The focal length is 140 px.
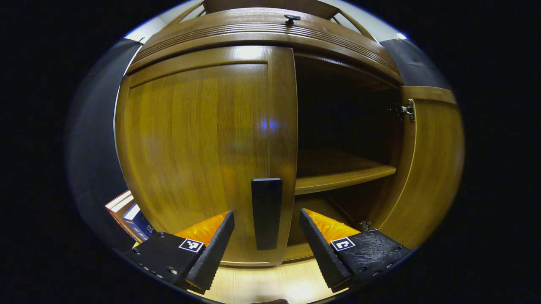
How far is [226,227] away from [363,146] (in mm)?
369

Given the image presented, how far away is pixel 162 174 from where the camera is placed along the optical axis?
0.440ft

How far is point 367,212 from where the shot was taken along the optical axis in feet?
0.905

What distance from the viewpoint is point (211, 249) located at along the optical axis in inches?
2.55

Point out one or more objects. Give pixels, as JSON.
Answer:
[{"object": "shoe cabinet", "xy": [262, 31]}]

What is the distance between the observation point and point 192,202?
0.503 feet

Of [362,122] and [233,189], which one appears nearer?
[233,189]

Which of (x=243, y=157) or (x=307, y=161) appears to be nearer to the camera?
(x=243, y=157)

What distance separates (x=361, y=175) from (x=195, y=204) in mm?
257

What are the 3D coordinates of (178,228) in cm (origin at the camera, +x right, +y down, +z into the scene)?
(-15.9, 14.9, 16.3)

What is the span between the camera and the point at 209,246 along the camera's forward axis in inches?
2.67

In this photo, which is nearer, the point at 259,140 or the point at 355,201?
the point at 259,140

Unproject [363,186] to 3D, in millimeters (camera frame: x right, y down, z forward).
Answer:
(271, 108, 314)

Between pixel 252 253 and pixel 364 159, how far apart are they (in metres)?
0.338

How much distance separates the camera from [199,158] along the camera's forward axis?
0.140 m

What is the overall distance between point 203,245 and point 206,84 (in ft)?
0.551

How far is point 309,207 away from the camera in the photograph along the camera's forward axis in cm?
47.1

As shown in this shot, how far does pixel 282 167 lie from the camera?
15.1 centimetres
